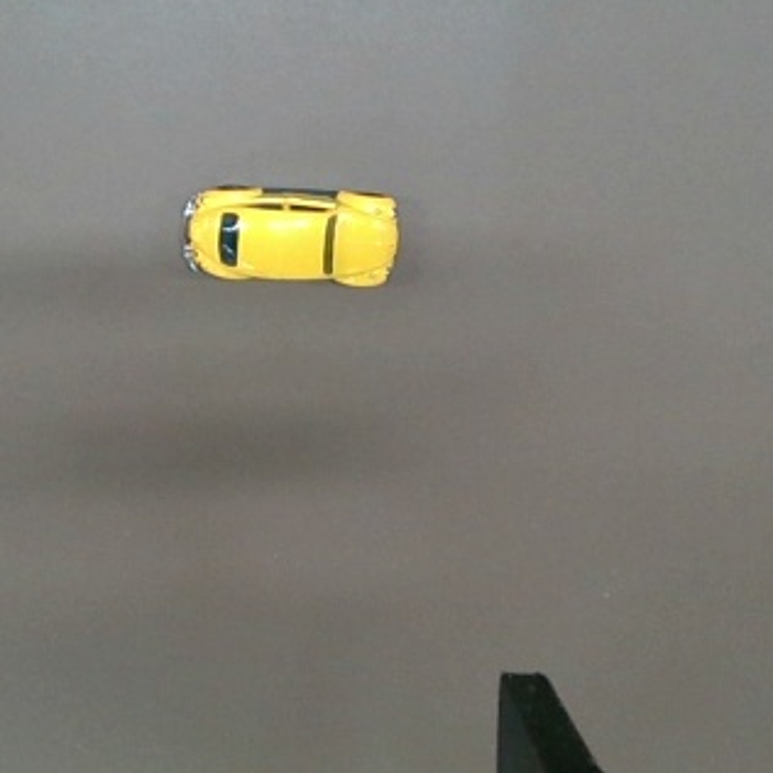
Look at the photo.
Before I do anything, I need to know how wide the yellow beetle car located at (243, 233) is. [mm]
45
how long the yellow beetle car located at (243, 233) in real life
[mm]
107
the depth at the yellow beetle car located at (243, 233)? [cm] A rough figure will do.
46
